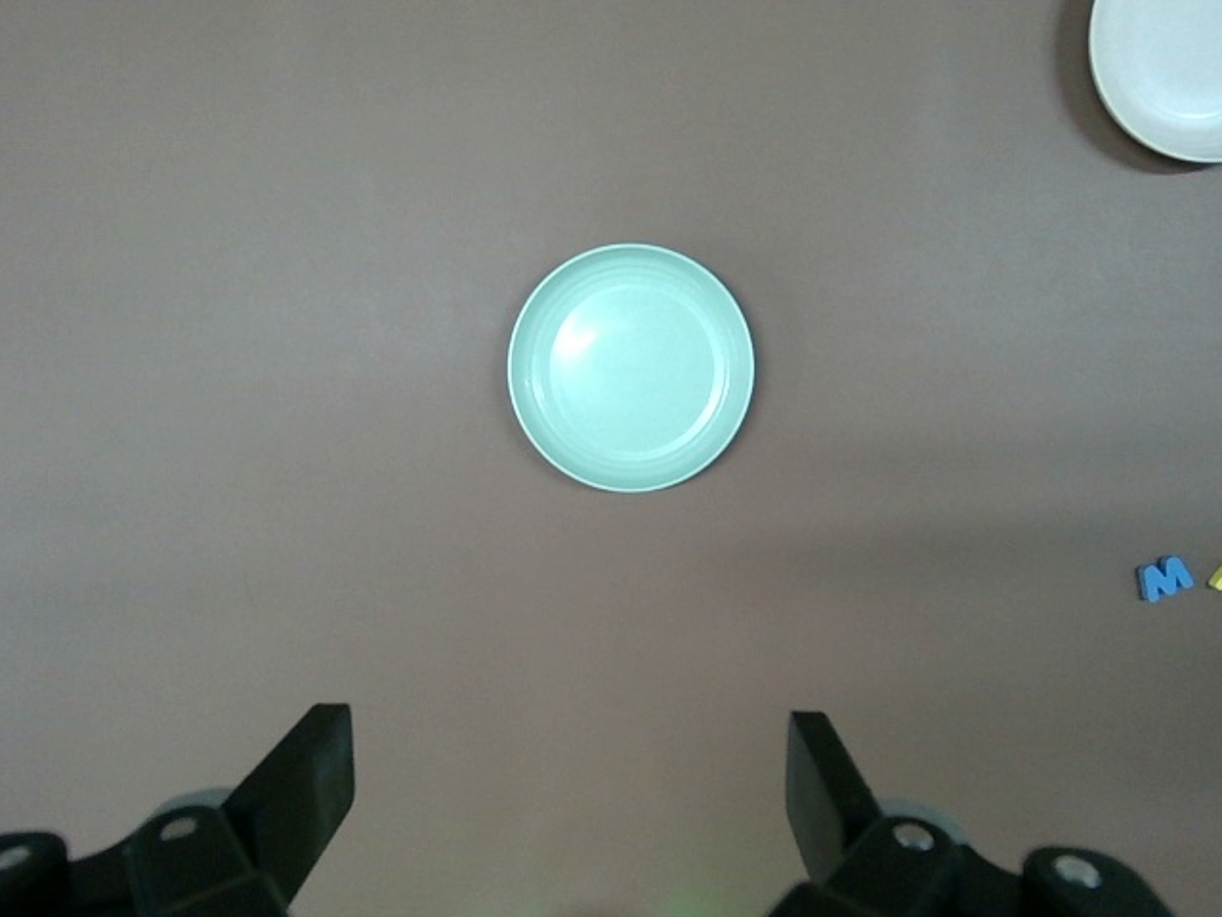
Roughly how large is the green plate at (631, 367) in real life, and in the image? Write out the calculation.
Real size ≈ 20.2 cm
Edge pixels: (506, 368), (755, 368)
Apparent size = 755 - 506 = 249 px
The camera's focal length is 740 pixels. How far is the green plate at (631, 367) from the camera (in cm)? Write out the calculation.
Depth = focal length · real size / apparent size = 740 · 20.2 / 249 = 60.0 cm
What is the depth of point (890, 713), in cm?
66.0
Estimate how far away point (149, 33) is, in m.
0.605
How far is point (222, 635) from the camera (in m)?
0.676
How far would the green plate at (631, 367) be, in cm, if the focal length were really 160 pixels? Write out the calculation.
Depth = focal length · real size / apparent size = 160 · 20.2 / 249 = 13.0 cm
